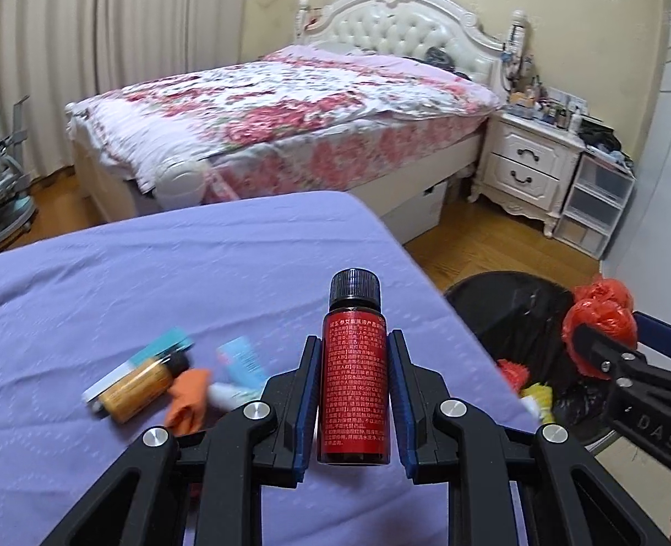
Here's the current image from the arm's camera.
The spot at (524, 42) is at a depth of 1.43 m.
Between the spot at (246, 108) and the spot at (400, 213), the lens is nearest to the spot at (246, 108).
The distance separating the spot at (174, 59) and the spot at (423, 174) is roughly 2.41 m.
